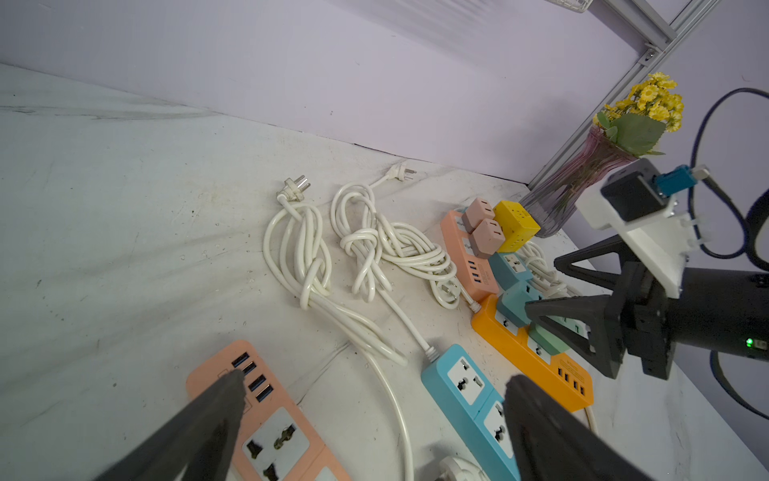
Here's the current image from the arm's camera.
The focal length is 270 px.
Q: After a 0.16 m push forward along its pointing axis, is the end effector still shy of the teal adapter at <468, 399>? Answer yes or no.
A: No.
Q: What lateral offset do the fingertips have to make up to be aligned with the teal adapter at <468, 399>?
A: 9.0 cm right.
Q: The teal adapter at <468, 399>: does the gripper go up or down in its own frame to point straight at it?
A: Down.
